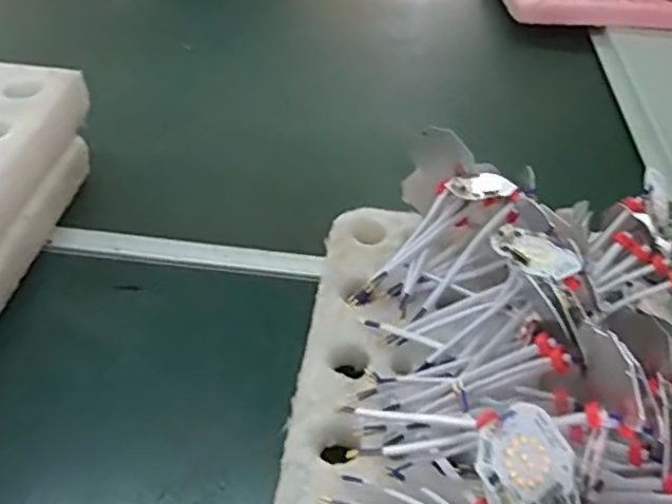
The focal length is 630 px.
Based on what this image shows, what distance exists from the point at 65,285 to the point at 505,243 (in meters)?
0.342

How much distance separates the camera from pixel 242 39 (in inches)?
34.80

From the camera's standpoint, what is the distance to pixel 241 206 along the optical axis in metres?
0.740

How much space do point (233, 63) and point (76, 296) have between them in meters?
0.478

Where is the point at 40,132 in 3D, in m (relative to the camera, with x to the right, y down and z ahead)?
(-0.228, -0.094, 0.515)

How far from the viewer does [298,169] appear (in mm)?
833

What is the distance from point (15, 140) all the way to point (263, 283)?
215 mm

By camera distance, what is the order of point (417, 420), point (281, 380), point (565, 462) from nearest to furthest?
point (565, 462) → point (417, 420) → point (281, 380)

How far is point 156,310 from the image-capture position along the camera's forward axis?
19.57 inches

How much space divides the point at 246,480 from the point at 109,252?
0.232 m

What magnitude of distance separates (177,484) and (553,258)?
0.265 meters

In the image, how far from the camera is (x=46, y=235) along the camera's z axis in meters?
0.538

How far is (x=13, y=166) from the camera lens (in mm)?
491

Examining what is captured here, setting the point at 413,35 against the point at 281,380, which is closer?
the point at 281,380

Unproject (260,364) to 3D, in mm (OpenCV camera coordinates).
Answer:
(-52, 78, 457)

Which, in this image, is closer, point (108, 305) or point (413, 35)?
point (108, 305)

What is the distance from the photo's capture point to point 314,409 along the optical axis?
409mm

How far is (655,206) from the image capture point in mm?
408

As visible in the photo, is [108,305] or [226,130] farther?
[226,130]

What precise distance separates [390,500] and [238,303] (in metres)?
0.202

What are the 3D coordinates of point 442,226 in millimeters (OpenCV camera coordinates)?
(80, -19, 469)

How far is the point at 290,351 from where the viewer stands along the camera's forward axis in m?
0.461

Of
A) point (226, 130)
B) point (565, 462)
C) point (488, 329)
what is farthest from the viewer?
point (226, 130)
